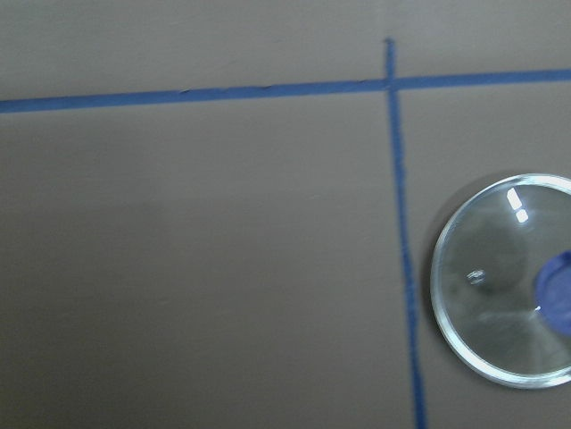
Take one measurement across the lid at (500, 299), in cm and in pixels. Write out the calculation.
Physical size ≈ 16.3 cm
Edges: (500, 180), (500, 382)
Size in pixels = 382 − 180 = 202 px
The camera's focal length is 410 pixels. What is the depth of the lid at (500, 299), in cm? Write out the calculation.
Distance = focal length × physical size ÷ size in pixels = 410 × 16.3 ÷ 202 = 33.1 cm
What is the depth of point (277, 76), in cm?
33.0
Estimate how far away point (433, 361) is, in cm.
33.6
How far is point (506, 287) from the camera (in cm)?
33.5
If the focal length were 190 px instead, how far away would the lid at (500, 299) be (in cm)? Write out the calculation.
Distance = focal length × physical size ÷ size in pixels = 190 × 16.3 ÷ 202 = 15.3 cm
